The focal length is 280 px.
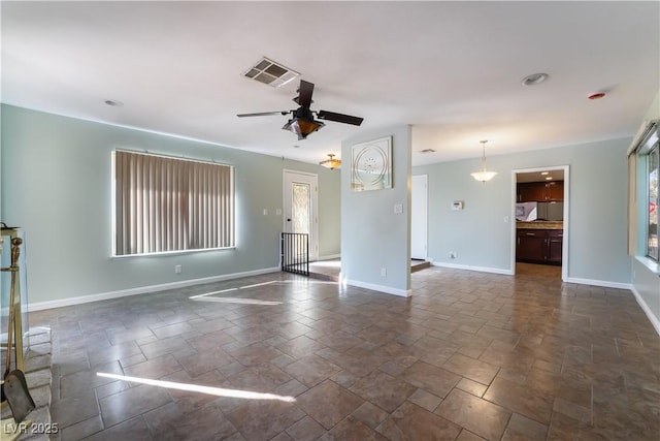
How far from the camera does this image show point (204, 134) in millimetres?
4637

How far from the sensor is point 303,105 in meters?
2.77

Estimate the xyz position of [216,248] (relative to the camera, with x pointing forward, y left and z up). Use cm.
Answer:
(531, 214, -52)

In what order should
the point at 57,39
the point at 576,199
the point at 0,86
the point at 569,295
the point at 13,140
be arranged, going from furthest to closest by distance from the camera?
the point at 576,199, the point at 569,295, the point at 13,140, the point at 0,86, the point at 57,39

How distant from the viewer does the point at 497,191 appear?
6.02 m

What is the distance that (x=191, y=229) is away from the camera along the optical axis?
4969mm

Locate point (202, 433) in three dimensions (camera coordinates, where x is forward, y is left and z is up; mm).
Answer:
(1617, 728, -1215)

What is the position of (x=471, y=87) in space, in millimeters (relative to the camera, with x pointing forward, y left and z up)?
(2914, -1461, 1371)

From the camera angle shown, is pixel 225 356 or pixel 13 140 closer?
pixel 225 356

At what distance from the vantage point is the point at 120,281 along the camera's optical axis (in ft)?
14.0

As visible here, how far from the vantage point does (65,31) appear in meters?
2.05

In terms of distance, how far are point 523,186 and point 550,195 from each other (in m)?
0.68

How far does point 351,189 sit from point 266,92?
2.35 metres

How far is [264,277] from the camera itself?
5.66 m

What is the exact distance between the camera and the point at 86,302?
3965 millimetres

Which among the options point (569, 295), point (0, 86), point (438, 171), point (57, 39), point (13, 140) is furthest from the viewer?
point (438, 171)

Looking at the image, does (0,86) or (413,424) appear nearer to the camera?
(413,424)

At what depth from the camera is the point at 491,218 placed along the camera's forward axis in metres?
6.10

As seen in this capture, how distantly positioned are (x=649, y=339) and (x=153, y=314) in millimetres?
5455

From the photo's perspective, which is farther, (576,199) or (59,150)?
(576,199)

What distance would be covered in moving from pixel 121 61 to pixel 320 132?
104 inches

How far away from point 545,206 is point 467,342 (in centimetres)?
726

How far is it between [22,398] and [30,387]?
325 mm
